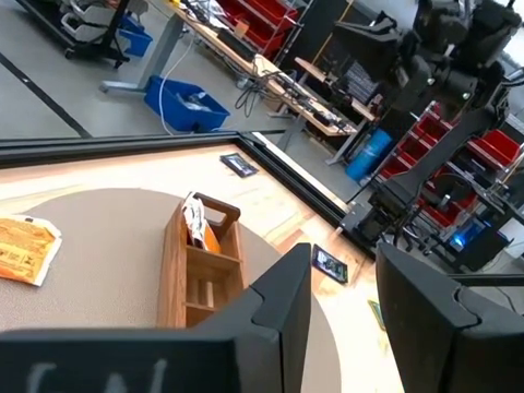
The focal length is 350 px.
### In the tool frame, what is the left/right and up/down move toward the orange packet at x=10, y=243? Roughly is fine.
Left 267 millimetres; down 81 millimetres.

